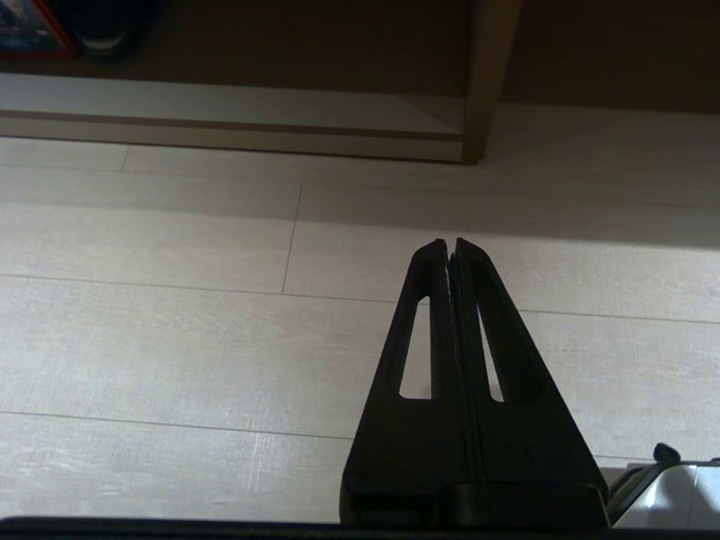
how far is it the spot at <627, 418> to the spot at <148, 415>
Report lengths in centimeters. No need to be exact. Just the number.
66
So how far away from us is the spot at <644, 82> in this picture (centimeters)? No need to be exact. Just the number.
84
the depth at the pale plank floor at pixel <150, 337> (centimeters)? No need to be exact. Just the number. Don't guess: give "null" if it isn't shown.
75
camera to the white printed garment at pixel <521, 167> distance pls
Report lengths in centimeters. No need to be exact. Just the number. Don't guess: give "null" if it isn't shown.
null
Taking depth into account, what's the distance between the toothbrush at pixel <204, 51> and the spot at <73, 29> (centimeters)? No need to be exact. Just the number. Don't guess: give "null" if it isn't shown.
null
